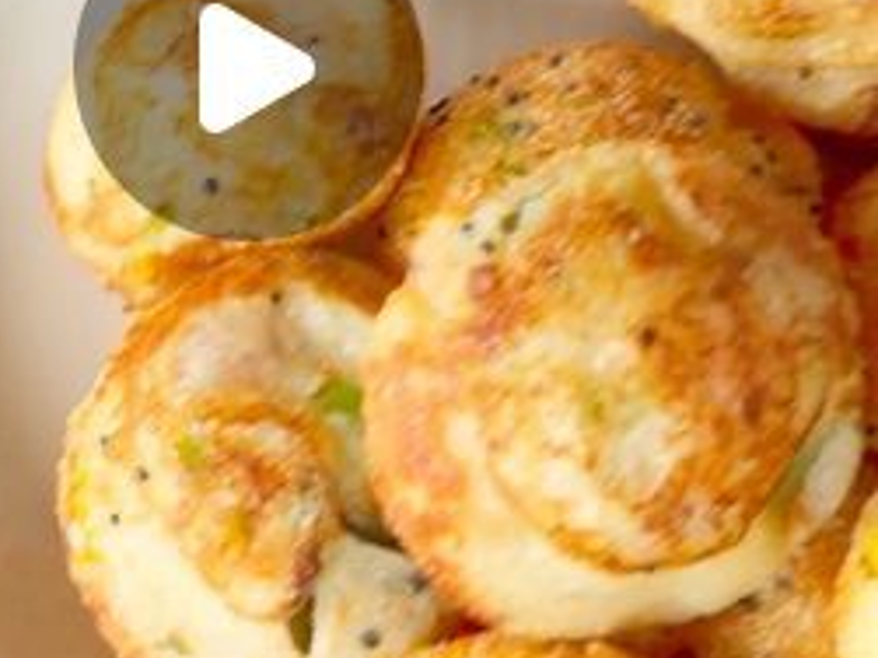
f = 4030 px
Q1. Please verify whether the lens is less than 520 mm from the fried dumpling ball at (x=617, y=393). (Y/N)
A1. Y.

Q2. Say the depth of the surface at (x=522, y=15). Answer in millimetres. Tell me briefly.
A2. Around 446 mm.

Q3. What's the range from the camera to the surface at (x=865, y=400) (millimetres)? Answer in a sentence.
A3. I'd estimate 389 mm.

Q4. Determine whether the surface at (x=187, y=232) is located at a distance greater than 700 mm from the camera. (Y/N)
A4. N.

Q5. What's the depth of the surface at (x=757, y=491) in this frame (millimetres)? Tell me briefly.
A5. Approximately 373 mm.

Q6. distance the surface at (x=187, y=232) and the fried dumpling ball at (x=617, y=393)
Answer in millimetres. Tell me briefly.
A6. Just about 57 mm.

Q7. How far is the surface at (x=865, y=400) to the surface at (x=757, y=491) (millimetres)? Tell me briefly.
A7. Just about 22 mm.

